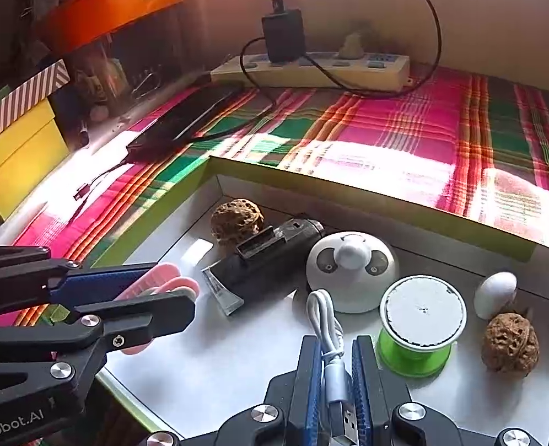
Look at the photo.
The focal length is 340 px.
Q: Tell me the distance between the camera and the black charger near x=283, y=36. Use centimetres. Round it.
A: about 38 cm
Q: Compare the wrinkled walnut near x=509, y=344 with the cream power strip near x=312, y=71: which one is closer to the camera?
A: the wrinkled walnut
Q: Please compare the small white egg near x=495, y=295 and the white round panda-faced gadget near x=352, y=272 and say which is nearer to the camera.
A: the small white egg
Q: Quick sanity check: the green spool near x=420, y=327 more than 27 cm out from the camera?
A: no
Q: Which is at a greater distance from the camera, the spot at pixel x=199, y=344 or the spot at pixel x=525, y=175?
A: the spot at pixel x=525, y=175
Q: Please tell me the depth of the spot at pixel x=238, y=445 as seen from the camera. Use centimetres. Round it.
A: about 6 cm
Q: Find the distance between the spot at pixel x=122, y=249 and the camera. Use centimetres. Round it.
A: about 19 cm
